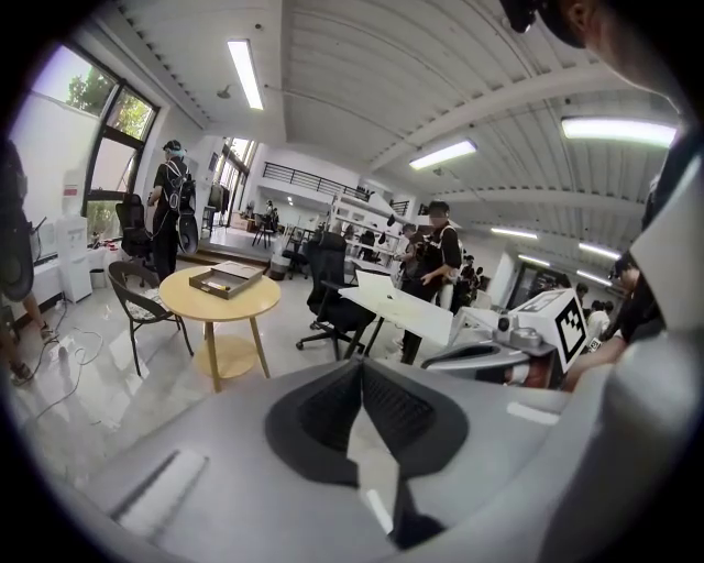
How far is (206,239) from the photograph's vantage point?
3096 millimetres

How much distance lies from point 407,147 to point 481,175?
56.64 inches

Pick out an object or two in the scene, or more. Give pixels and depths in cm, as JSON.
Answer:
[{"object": "table", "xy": [217, 301], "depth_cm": 56.0}]

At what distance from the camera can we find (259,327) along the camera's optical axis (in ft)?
4.98

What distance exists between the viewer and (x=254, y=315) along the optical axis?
0.59m

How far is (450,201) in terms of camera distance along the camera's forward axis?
140.23 inches

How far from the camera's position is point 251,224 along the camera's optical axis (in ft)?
19.85

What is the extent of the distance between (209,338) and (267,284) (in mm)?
412

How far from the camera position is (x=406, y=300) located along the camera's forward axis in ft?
4.06

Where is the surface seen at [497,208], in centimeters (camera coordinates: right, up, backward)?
(332.9, 169.0, -297.6)

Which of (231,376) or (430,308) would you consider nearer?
(231,376)

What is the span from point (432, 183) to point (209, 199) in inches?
225.25

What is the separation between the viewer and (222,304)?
564mm

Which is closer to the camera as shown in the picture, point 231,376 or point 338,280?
point 231,376

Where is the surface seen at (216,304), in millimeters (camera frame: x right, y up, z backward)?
(-547, -92, -545)

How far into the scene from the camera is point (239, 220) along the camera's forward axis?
5774mm

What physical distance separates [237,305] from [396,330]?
2.18 metres

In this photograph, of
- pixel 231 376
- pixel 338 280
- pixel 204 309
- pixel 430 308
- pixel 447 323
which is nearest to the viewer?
pixel 204 309
